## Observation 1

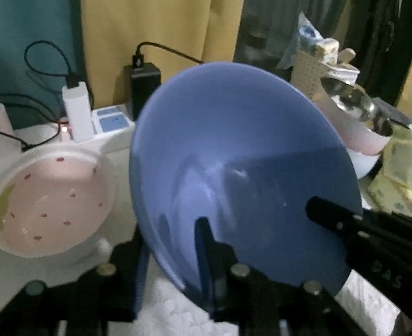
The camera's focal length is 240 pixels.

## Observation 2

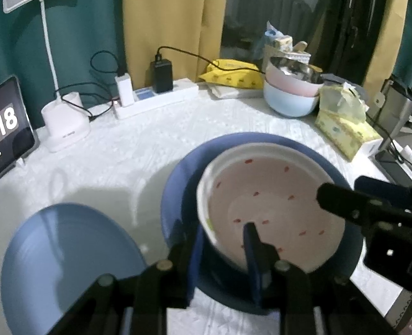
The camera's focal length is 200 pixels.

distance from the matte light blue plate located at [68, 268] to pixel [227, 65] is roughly 19 inches
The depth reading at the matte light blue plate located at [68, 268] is 6 inches.
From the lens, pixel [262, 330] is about 5 inches away.
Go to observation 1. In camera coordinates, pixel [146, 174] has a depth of 5 inches.
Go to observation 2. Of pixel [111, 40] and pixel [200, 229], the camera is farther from pixel [111, 40].
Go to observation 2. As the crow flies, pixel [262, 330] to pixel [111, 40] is 22 inches.
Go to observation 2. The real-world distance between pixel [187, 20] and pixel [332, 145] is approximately 16 inches.
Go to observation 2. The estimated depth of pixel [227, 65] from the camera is 16 inches.
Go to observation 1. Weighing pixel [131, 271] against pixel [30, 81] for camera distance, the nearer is pixel [131, 271].
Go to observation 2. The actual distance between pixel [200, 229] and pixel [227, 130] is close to 10 inches.
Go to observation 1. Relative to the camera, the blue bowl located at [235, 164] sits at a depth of 8 inches.
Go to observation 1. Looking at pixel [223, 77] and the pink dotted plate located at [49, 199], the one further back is the pink dotted plate located at [49, 199].
